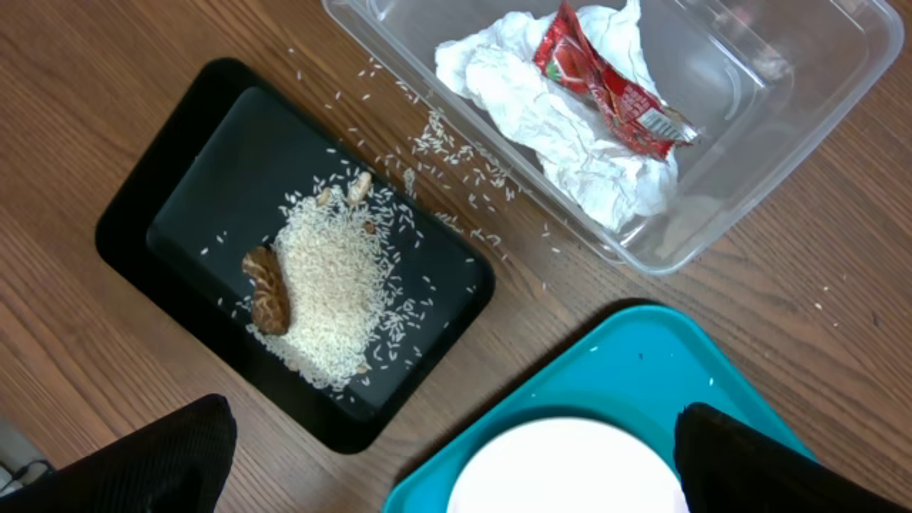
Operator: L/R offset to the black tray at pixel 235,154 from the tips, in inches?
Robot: left: 7.2 inches
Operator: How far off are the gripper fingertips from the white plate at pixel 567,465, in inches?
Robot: 12.1 inches
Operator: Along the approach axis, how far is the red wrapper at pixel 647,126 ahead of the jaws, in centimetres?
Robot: 23.7 centimetres
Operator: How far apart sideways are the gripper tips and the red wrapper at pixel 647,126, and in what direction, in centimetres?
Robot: right: 12.3 centimetres
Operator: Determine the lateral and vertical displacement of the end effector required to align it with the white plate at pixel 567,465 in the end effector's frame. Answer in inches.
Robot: right: 3.4 inches, down: 9.1 inches
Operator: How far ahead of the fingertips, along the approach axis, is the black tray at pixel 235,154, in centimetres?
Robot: 30.3 centimetres
